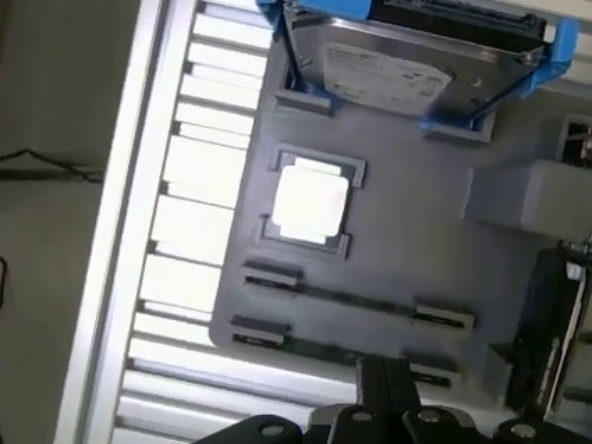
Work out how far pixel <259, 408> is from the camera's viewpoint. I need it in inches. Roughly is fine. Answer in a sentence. In this image, the depth of pixel <259, 408> is roughly 15 in.
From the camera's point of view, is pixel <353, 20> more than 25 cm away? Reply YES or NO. NO
